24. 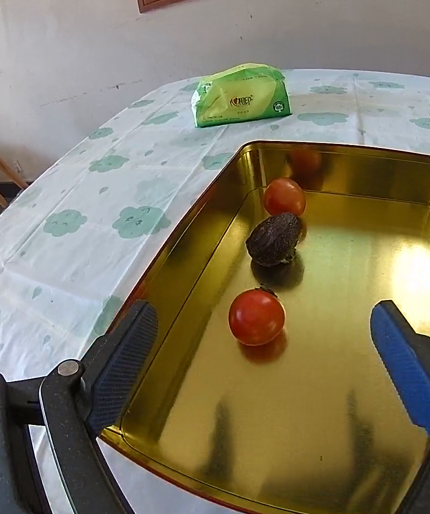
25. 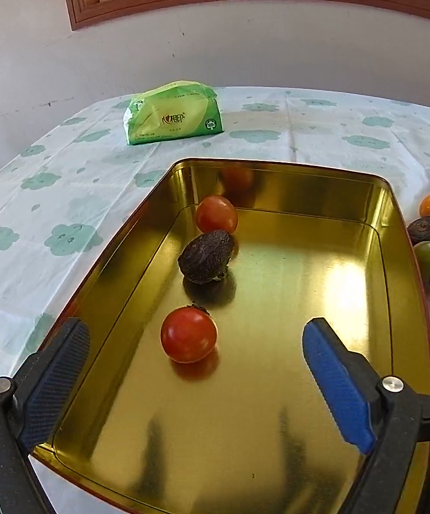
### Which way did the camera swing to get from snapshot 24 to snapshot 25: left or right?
right

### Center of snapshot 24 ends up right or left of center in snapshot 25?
left

